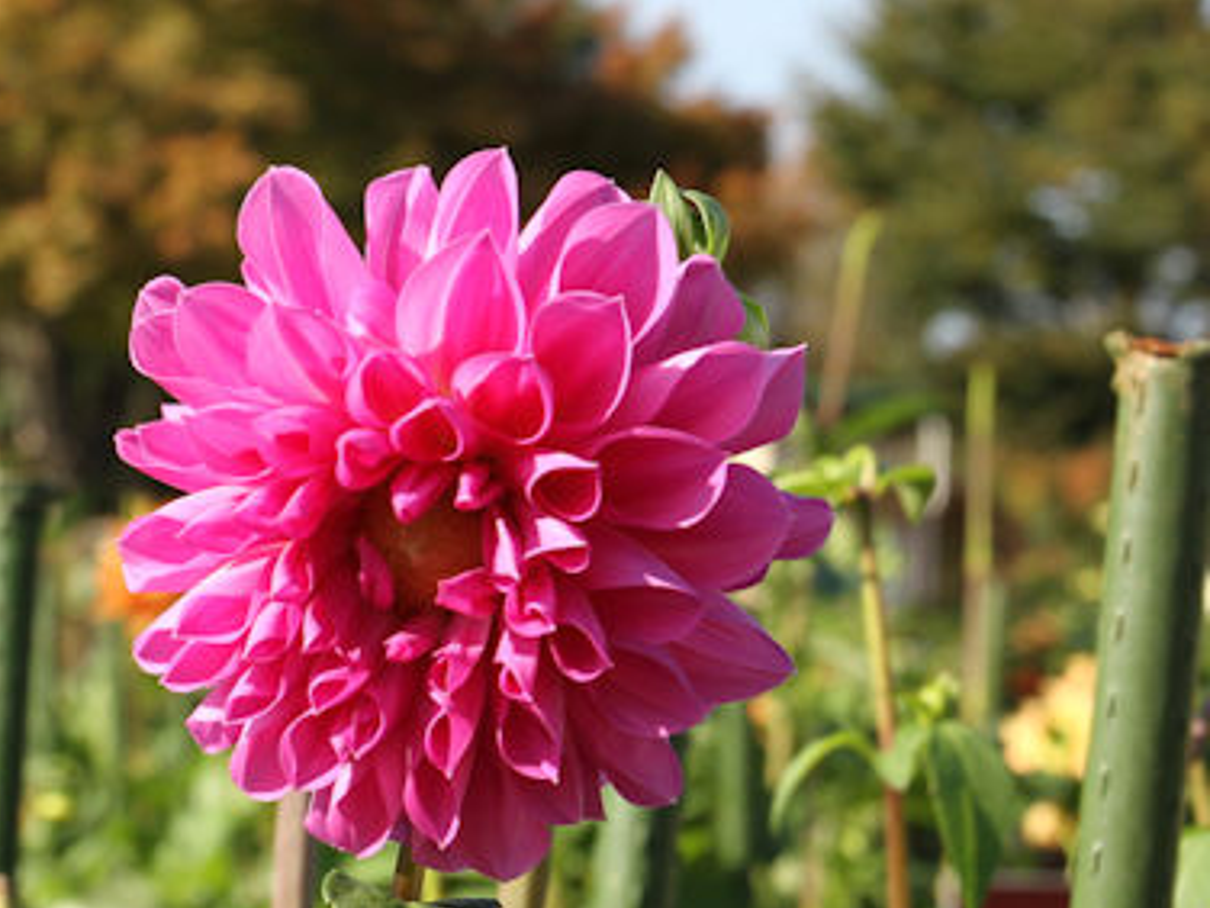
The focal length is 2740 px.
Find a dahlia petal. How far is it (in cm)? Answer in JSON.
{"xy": [297, 243], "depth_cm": 60.1}
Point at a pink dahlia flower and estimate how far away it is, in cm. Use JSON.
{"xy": [458, 507], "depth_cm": 58.8}
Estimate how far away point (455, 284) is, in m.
0.58
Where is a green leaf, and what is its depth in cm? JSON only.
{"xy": [970, 803], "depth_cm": 79.0}
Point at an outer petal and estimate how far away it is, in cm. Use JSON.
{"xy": [732, 394], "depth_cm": 57.7}
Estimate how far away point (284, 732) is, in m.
0.59
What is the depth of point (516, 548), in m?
0.58
